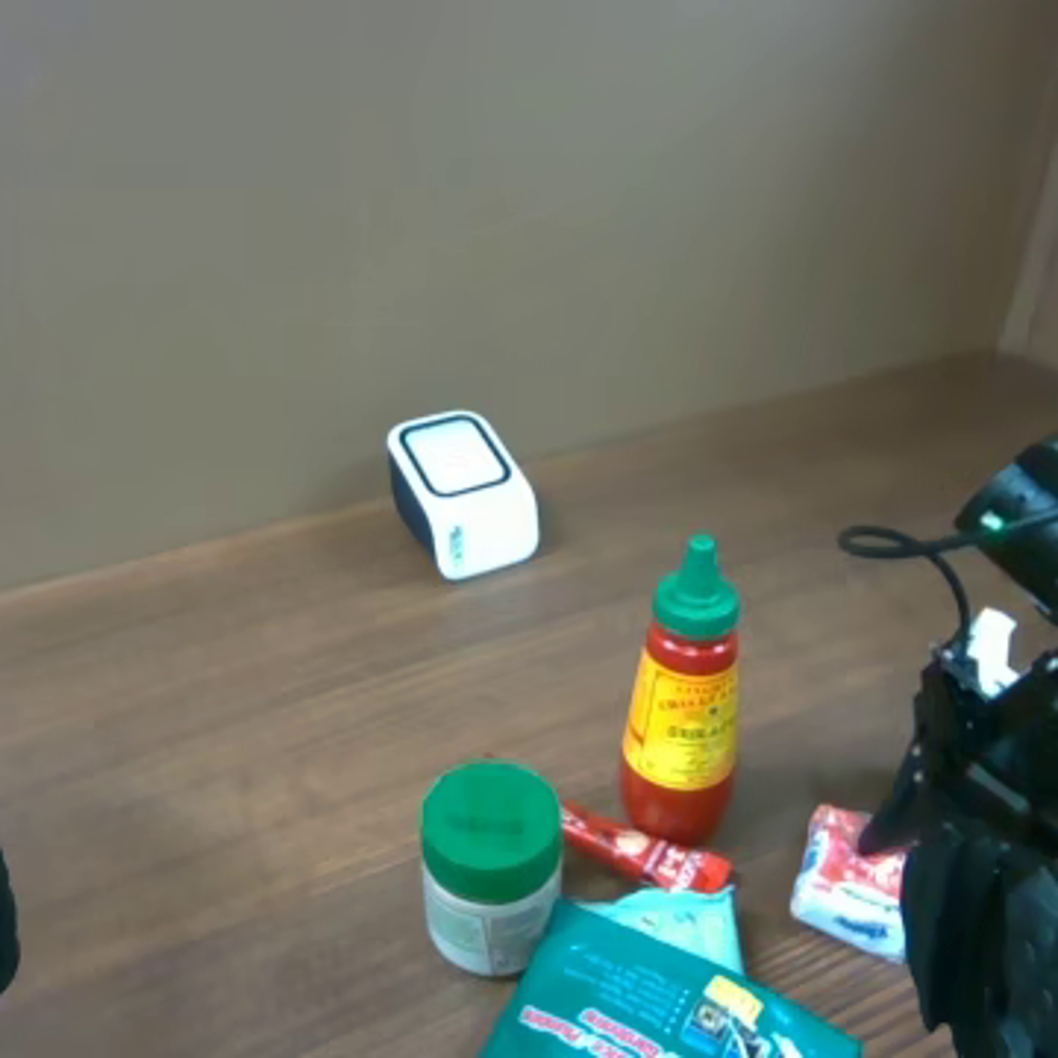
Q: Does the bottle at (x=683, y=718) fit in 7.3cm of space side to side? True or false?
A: true
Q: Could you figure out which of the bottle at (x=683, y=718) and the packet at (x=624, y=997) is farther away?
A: the bottle
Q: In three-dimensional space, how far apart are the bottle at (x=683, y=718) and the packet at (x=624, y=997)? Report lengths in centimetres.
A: 13.4cm
